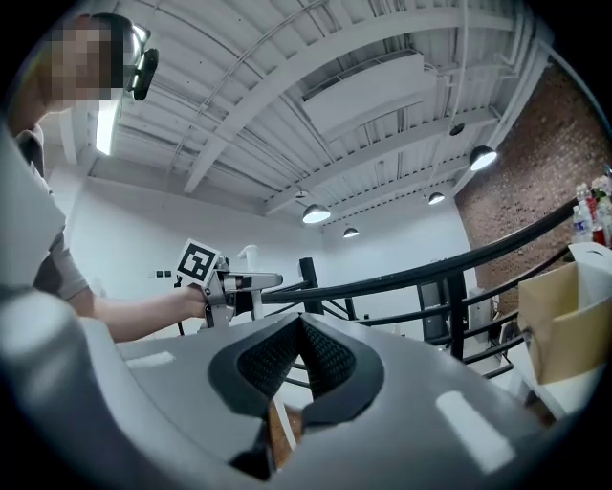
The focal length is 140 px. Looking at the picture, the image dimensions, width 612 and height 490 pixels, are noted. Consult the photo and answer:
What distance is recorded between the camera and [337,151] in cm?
236.9

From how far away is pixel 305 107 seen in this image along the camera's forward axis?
47.85 inches

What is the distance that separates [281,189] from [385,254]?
4.425 meters

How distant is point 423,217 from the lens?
4372 mm

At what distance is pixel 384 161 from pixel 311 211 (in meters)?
2.173

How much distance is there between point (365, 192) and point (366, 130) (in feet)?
7.818

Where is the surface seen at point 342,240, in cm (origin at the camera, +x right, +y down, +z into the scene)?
(173.9, 1.1, 595.9)

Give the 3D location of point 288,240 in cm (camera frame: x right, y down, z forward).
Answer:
(-38.8, 0.8, 414.4)

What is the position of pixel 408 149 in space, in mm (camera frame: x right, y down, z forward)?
(2325, -1968, 2397)

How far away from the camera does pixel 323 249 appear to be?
597.7cm

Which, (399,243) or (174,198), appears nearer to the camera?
(174,198)

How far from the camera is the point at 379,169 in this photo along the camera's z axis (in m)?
3.073

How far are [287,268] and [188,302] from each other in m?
3.688

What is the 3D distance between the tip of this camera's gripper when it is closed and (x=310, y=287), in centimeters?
206.2

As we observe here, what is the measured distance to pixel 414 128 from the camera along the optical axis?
1.778 meters

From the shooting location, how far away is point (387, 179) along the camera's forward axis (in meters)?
3.531

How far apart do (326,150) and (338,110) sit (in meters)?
1.028

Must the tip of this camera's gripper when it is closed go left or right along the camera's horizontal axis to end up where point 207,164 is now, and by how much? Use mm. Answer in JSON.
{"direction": "left", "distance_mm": 1297}

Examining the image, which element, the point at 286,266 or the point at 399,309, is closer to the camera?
the point at 286,266

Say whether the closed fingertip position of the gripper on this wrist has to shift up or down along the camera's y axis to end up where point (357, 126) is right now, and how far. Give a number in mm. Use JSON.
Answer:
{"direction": "up", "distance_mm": 1526}

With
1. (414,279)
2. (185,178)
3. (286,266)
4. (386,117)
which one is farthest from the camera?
(286,266)

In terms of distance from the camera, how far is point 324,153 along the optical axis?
2.380 m

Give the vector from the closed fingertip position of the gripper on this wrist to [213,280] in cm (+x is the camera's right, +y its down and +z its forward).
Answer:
(-13.3, 1.1, 9.8)

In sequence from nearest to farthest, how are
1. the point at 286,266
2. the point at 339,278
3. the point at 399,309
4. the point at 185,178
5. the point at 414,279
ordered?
the point at 414,279 < the point at 185,178 < the point at 286,266 < the point at 399,309 < the point at 339,278

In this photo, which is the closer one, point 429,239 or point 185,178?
point 185,178

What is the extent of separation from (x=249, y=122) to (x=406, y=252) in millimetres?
5889

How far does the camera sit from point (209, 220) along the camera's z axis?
2371 millimetres
